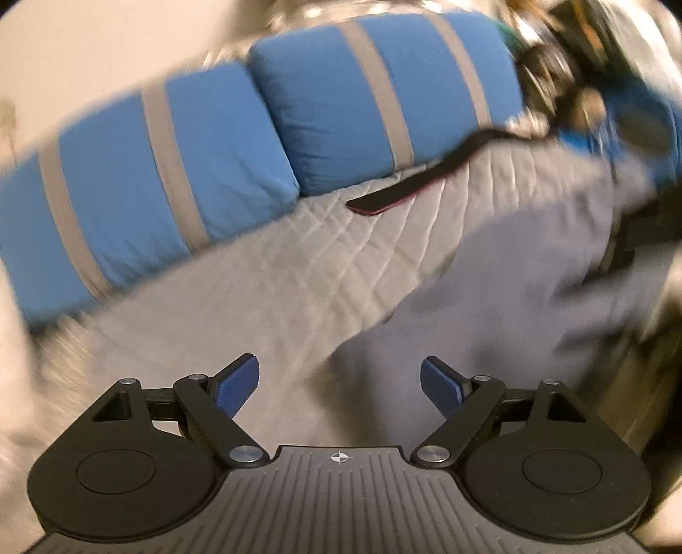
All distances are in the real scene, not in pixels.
point-to-point distance point x=541, y=159–point x=327, y=234:
43 centimetres
straight-line distance point x=462, y=448 to the quilted bed at x=264, y=272:
38 centimetres
distance from the blue bolster at x=255, y=141 to point x=151, y=258:
25 centimetres
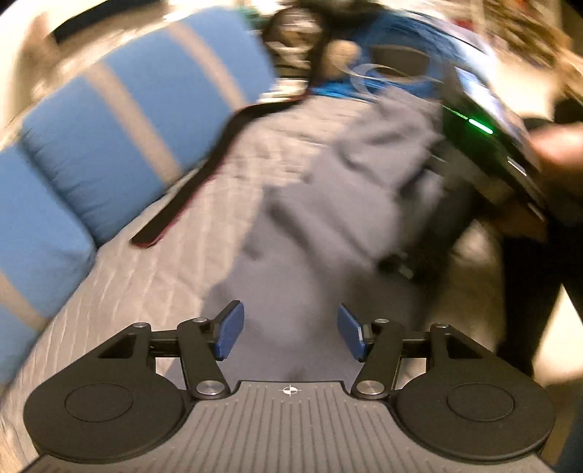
point-to-point distance the garment at x=328, y=189–point x=245, y=185:
17 centimetres
straight-line distance point x=229, y=186 to point x=315, y=362:
33 centimetres
distance from point x=86, y=162 to point x=384, y=314:
49 centimetres
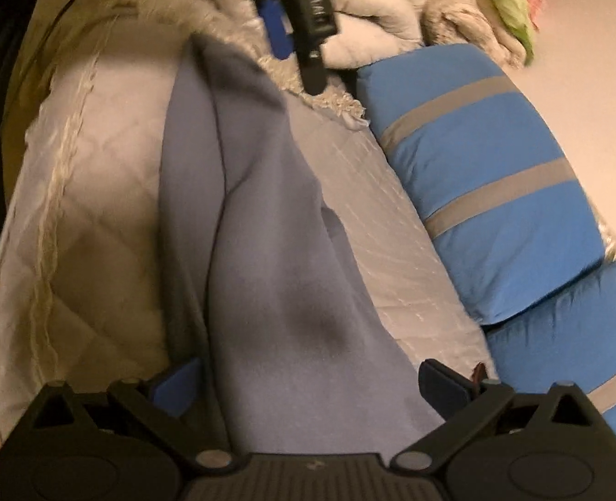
point-to-point distance point x=439, y=351–point x=115, y=71:
44 centimetres
straight-line distance point x=333, y=179 to point x=321, y=167:
2 centimetres
distance from point x=98, y=405 to point x=376, y=113:
69 centimetres
